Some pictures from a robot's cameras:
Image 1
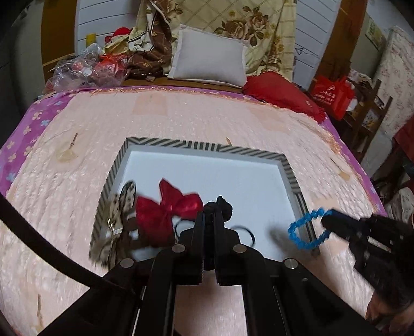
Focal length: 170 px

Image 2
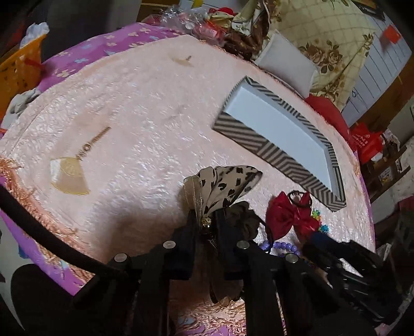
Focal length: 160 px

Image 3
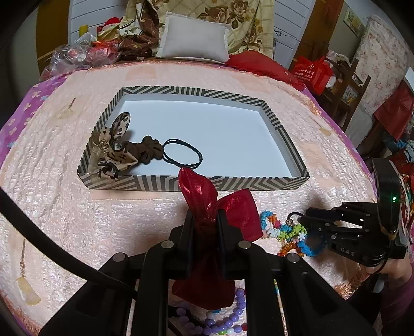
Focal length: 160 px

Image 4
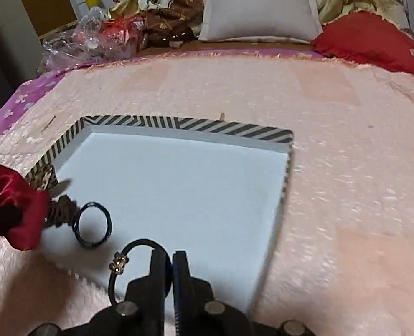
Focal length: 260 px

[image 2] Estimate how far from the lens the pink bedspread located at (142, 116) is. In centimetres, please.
20.4
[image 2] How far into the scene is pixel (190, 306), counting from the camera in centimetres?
11.3
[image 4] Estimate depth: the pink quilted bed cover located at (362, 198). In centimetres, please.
24.3
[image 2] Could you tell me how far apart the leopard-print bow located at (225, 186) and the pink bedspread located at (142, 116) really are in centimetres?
16.2
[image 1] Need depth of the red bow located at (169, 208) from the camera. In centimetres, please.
21.3
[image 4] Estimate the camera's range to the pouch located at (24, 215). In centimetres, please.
14.6
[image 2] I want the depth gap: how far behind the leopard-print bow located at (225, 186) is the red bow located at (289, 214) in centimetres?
7.1
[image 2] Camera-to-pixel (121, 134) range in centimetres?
17.8
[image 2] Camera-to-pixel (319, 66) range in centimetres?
71.3
